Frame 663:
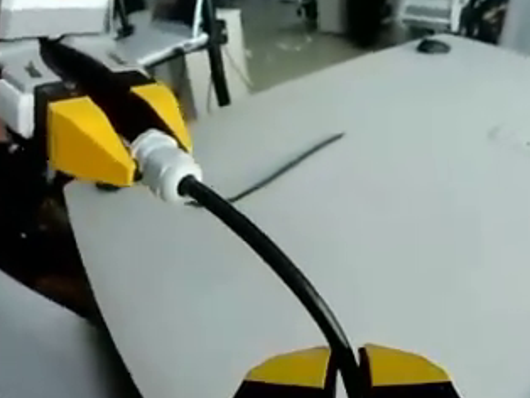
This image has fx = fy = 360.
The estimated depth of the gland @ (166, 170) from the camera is 5 in.
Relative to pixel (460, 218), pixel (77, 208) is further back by 6 in.
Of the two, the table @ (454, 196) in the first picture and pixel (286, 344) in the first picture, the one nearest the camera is pixel (286, 344) in the first picture.
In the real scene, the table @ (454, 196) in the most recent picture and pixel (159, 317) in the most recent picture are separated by 14 in, point to point.
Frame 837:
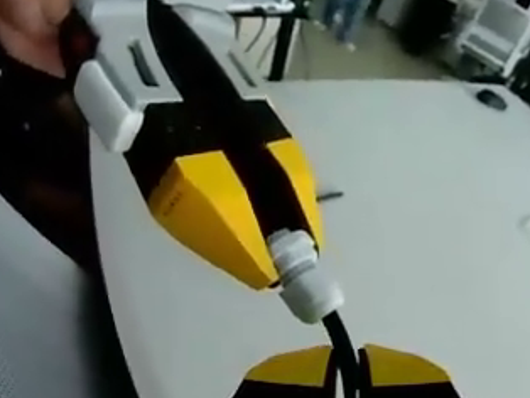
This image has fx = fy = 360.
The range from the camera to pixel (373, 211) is 17 in.
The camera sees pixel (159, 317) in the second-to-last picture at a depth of 13 in.
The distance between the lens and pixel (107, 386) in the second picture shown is 11 in.
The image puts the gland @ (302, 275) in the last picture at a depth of 4 in.
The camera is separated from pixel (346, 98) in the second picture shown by 25 in.
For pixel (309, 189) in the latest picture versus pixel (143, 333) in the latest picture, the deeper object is pixel (143, 333) in the latest picture.
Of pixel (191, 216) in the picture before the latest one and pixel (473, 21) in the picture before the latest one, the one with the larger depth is pixel (473, 21) in the picture before the latest one.
